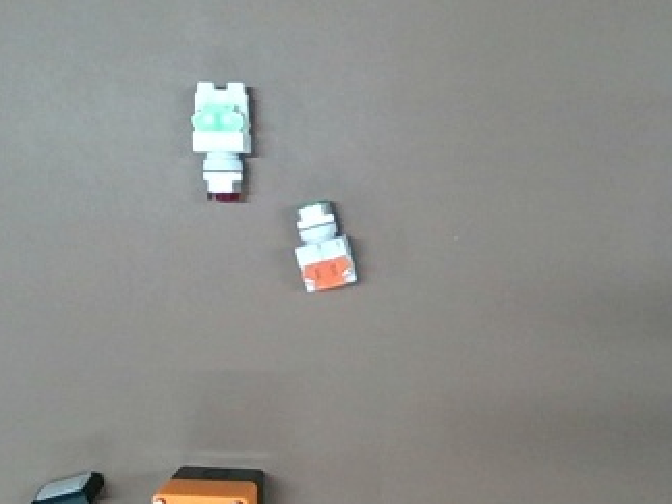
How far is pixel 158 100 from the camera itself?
0.623 m

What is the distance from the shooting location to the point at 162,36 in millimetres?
619

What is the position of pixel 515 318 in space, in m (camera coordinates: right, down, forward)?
(0.136, 0.051, 0.603)

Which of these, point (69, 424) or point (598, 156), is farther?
point (69, 424)

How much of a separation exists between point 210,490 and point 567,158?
36.0 cm

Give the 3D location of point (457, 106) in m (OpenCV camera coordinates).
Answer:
(0.089, -0.104, 0.597)

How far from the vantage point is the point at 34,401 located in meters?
0.652

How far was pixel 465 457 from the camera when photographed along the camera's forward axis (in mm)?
615

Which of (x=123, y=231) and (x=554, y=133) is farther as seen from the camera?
(x=123, y=231)

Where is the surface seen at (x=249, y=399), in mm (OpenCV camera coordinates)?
(-68, 117, 631)

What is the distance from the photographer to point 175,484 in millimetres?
600

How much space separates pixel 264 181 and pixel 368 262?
0.322 ft

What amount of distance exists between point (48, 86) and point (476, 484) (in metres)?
0.446

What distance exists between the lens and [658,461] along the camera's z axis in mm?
597

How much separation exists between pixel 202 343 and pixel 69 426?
132mm

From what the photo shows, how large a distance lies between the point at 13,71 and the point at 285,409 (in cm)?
32.6

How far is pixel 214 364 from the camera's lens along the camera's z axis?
24.91 inches

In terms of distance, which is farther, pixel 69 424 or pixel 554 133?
pixel 69 424

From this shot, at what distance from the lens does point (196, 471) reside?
2.079 ft

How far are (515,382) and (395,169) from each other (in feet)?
0.610

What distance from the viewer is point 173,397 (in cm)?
63.9
